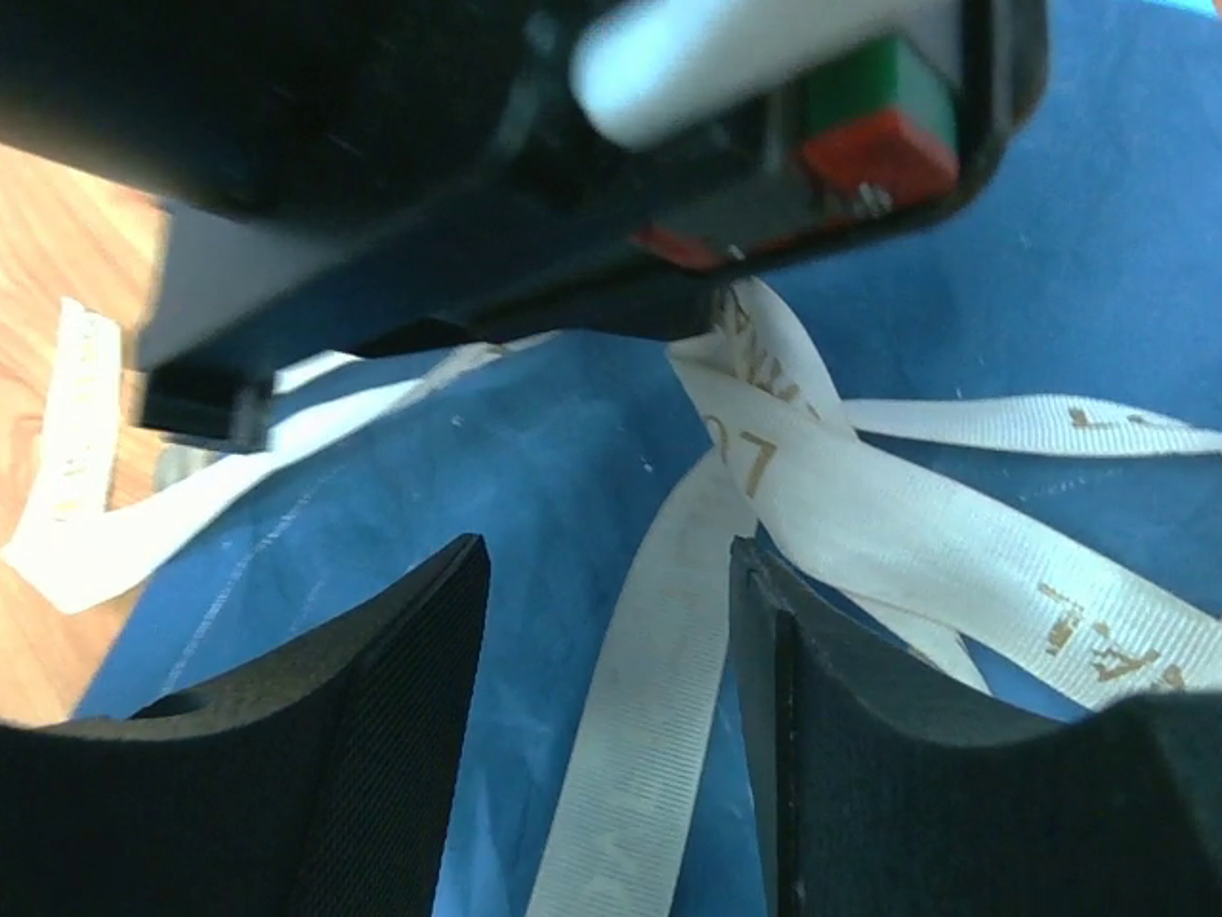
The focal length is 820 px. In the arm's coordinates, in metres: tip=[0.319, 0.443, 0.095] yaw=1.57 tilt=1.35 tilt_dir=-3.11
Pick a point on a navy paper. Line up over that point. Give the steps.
Navy paper: pixel (1190, 268)
Where the gripper would land: (607, 560)
Offset right in the image ≈ 0.108 m
Offset up in the image ≈ 0.045 m
Image right, in the arm's axes = (cos(yaw), sin(yaw)) = (cos(1.57), sin(1.57)) = (0.001, 1.000)
Image up, in the arm's axes = (-sin(yaw), cos(yaw)) = (-1.000, 0.001)
Move = offset right * image right + offset up * image up = 0.108 * (0.001, 1.000) + 0.045 * (-1.000, 0.001) = (-0.045, 0.108) m
Goal = tip + move = (0.319, 0.443) + (-0.045, 0.108) = (0.274, 0.551) m
Length of the move = sqrt((-0.045)^2 + 0.108^2) = 0.117 m
Lined up to begin with (within 0.02 m)? 0.117 >= 0.02, so no
